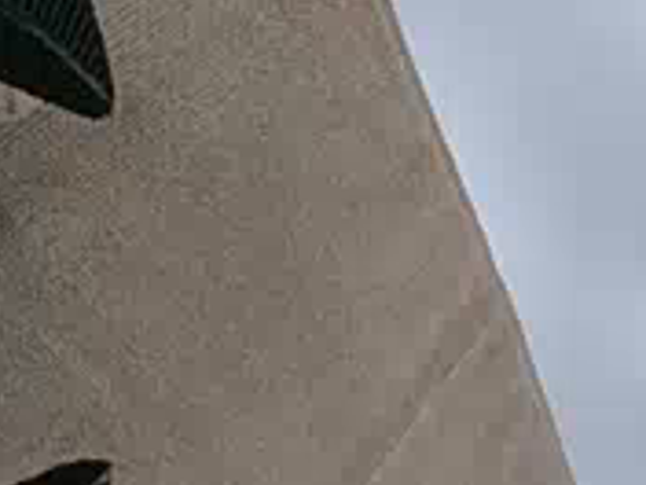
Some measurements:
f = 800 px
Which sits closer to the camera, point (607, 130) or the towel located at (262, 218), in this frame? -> the towel located at (262, 218)
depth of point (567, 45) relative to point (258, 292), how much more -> 11.5 cm
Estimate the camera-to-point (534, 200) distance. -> 40.6 cm
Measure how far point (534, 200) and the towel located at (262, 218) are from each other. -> 18.1 cm
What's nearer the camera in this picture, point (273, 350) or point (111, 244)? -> point (111, 244)
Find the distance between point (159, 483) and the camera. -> 27.4 cm
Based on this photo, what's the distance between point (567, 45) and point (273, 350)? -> 22.6 cm
